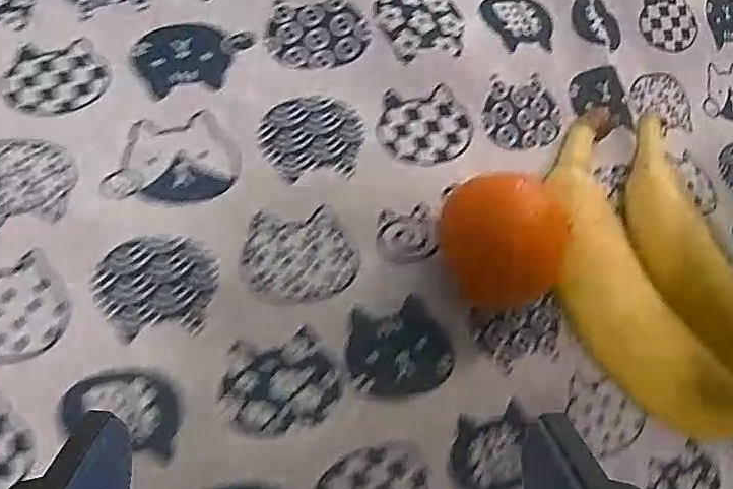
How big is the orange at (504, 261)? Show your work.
Real size: about 4.9 cm
Edges: (504, 172), (504, 312)
Size in the image = 312 - 172 = 140 px
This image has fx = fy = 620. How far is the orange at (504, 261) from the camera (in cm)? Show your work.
Depth = focal length * real size / size in the image = 620 * 4.9 / 140 = 21.7 cm
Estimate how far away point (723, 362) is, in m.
0.22
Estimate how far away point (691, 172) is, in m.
0.27
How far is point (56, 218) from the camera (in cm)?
19.9
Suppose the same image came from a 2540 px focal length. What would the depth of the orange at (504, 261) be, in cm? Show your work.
Depth = focal length * real size / size in the image = 2540 * 4.9 / 140 = 88.9 cm
